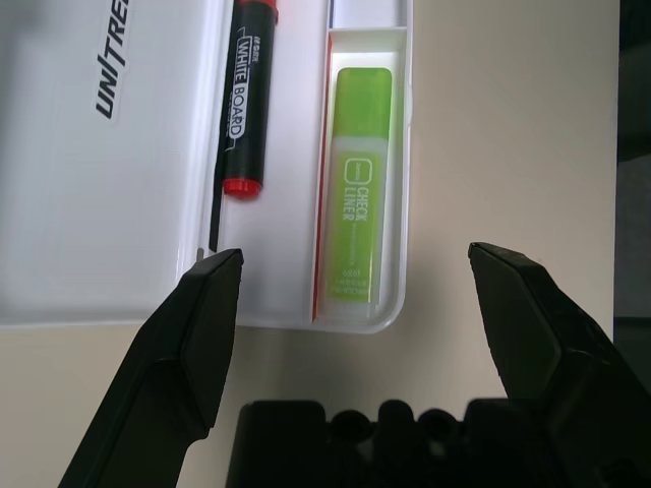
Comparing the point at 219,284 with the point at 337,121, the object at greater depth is the point at 337,121.
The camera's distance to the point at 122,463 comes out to 6.5cm.
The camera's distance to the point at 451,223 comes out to 18.0cm.
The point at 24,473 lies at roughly 17.3cm from the camera.
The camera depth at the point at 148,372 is 7.5cm.
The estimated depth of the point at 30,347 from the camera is 18.3cm.
